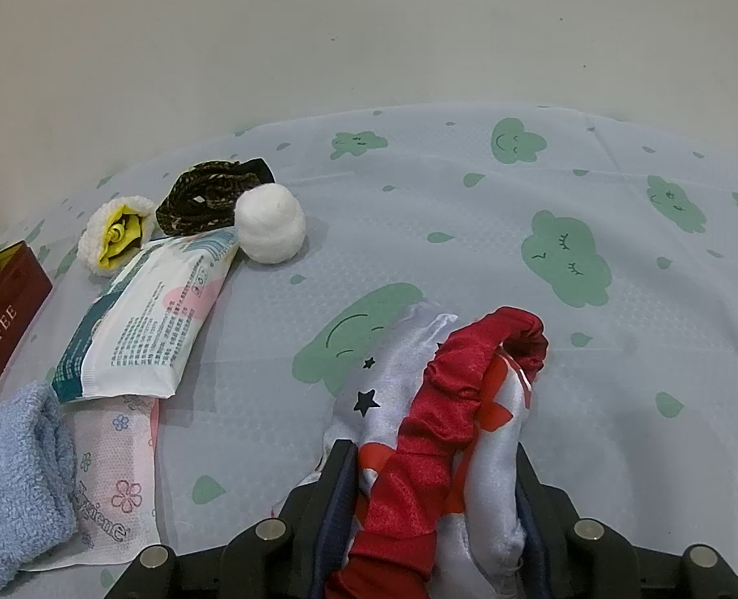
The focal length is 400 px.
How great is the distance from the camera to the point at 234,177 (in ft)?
0.749

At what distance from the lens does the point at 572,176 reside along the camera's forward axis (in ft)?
0.800

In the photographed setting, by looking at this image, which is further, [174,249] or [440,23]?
[440,23]

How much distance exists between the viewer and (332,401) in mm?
146

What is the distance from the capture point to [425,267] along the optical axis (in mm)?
193

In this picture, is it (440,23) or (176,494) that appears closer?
(176,494)

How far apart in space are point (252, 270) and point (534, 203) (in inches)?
6.53

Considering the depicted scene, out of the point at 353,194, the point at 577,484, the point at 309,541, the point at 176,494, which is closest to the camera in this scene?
the point at 309,541

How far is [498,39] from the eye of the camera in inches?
11.62

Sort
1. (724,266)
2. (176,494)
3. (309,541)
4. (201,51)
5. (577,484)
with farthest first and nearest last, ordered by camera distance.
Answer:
(201,51), (724,266), (176,494), (577,484), (309,541)

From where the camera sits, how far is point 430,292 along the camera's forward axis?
7.06 inches

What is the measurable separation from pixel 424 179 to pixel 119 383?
0.696 feet

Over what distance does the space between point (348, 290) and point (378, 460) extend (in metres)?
0.103

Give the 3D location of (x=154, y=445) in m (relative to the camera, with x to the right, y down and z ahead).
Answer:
(-0.088, 0.054, 0.139)

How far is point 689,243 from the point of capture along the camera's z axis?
7.16 inches

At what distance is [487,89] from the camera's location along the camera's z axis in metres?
0.330

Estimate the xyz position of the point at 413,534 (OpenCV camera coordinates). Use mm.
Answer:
(9, 52, 79)

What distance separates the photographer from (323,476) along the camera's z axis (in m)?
0.090

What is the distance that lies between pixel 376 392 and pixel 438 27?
33.3 cm

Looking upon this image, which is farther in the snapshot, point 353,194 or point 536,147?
point 536,147

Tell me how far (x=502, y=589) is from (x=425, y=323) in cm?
8.5

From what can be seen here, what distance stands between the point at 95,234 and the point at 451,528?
0.906 feet

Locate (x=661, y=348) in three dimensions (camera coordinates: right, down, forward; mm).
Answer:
(120, 17, 134)
